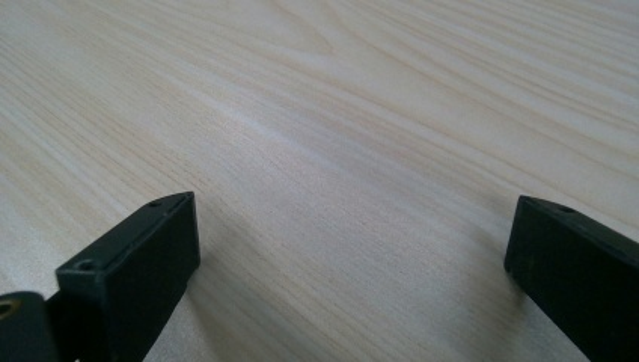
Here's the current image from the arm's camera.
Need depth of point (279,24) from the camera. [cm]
14.6 centimeters
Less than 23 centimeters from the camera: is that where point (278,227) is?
Yep
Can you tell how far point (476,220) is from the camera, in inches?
4.1 inches
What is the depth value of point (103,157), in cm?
11.6 centimeters
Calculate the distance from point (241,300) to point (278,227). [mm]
24 millimeters
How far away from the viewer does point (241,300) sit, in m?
0.094 meters
